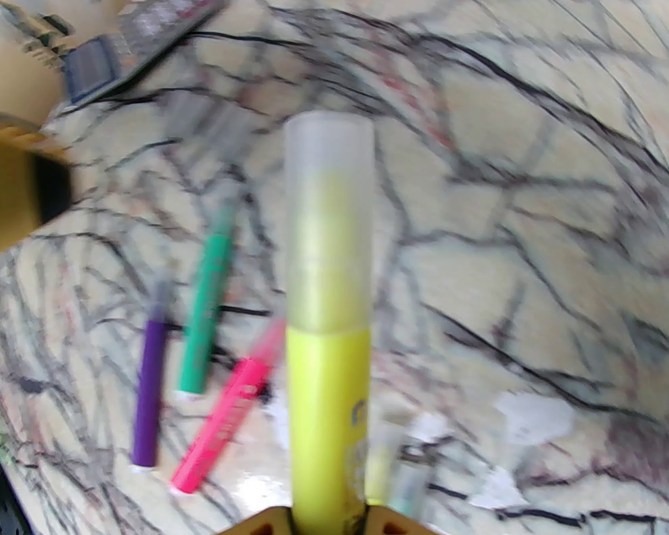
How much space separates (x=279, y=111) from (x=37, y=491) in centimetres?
37.8

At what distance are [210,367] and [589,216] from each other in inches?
8.53

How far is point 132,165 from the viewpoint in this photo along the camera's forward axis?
13.24 inches

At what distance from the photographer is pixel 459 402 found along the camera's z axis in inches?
7.45

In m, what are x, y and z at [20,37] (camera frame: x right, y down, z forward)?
(-0.418, -0.309, 0.422)

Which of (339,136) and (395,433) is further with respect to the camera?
(395,433)

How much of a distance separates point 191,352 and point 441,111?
0.19 m

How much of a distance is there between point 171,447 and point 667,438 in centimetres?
26.8

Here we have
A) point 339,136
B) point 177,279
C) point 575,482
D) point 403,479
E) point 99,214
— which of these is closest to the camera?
point 339,136

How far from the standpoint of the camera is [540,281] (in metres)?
0.19

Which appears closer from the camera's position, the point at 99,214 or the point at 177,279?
the point at 177,279

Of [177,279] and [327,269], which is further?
[177,279]

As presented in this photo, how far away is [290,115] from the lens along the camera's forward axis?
27.8 centimetres

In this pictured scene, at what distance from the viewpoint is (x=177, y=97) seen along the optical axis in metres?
0.34

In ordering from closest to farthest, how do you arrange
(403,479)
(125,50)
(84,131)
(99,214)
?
1. (403,479)
2. (99,214)
3. (125,50)
4. (84,131)

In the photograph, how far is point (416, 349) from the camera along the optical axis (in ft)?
0.67

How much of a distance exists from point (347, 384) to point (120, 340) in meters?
0.26

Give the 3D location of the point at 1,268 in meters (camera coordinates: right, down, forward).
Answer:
(-0.383, 0.001, 0.410)

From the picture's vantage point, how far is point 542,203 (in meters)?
0.20

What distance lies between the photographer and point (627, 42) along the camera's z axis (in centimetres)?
19.6

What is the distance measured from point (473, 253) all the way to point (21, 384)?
0.40 metres

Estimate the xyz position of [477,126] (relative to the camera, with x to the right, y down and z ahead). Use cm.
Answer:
(7.6, -7.5, 22.3)

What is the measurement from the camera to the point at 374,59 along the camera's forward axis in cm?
26.4
